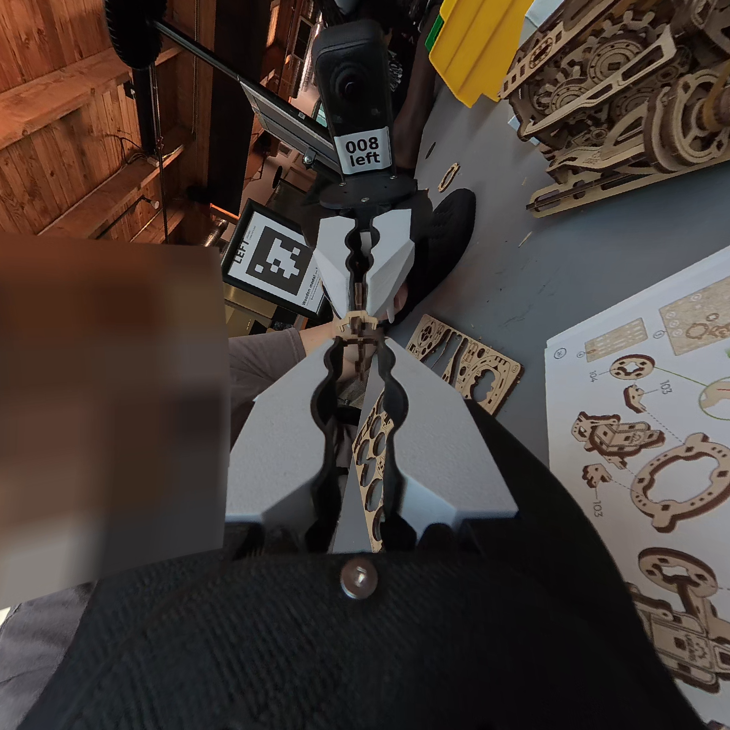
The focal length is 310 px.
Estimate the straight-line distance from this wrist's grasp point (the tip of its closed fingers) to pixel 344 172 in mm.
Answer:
167

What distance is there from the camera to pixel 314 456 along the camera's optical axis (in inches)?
3.01

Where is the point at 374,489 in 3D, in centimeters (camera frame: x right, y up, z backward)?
(0.9, -11.9, -29.1)

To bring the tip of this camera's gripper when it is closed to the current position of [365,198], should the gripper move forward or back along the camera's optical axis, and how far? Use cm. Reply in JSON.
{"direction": "forward", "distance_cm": 6.3}

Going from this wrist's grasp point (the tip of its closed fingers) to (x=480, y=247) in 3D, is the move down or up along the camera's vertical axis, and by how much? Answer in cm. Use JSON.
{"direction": "up", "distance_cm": 9.7}

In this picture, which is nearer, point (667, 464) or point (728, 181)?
point (667, 464)

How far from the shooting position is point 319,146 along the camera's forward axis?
0.698 meters

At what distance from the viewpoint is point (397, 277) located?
166 millimetres

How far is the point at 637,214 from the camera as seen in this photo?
0.504 ft

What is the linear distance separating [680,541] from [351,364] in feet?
1.034

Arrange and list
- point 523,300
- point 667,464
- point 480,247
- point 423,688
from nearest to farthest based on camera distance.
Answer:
point 423,688
point 667,464
point 523,300
point 480,247

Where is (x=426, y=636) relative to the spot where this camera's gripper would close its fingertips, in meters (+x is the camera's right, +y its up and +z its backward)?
(0.010, -0.052, 0.109)

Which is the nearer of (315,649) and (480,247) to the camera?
(315,649)

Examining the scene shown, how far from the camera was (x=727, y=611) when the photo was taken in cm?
7.4

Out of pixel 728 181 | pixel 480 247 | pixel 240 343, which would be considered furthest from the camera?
pixel 240 343

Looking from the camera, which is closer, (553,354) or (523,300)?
(553,354)

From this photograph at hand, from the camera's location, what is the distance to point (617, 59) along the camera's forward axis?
0.123 m

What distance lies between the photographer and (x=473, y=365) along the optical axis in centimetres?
22.3

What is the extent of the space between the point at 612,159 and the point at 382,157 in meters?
0.154

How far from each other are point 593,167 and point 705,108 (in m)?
0.040

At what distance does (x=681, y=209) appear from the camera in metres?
0.135

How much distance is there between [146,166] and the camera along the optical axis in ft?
13.698

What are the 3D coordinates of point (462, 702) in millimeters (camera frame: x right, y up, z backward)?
(12, -42, -39)

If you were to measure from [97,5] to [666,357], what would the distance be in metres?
5.008

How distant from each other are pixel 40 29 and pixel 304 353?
4164mm

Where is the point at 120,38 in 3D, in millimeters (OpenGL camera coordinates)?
(-1005, 1345, -1260)

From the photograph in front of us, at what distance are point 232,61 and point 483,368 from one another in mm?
6028
